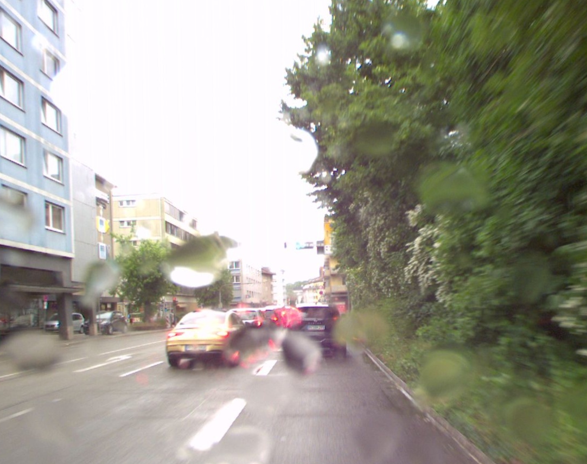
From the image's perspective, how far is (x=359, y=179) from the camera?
1106 cm

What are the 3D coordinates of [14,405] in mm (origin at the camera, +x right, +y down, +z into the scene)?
(-4452, 2749, 8245)

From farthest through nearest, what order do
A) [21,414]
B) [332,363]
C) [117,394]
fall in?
[332,363] → [117,394] → [21,414]

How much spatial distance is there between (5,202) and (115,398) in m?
20.0

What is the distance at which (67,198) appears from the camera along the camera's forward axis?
30809mm

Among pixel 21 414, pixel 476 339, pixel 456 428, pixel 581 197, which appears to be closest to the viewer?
pixel 581 197

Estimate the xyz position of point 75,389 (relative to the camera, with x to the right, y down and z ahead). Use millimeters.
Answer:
(-4101, 2958, 9750)

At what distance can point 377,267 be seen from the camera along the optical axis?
14.3 metres

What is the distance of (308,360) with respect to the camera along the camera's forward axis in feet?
46.4

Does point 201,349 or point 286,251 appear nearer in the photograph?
point 201,349

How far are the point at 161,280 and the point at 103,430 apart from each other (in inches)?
1602

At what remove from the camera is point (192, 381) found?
10310 millimetres

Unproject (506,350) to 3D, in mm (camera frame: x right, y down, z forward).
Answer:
(2404, 1330, 5734)

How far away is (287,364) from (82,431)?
735 centimetres

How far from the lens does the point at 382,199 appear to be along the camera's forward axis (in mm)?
13235

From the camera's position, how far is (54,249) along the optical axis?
94.3 ft

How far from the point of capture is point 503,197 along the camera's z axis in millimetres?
5559

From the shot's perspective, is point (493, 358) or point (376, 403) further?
point (376, 403)

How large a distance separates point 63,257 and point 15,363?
1484 centimetres

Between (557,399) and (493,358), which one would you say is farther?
(493,358)

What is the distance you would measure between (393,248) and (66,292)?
22925 millimetres

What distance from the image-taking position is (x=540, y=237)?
4.37 m

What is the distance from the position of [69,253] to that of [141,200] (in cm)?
5090
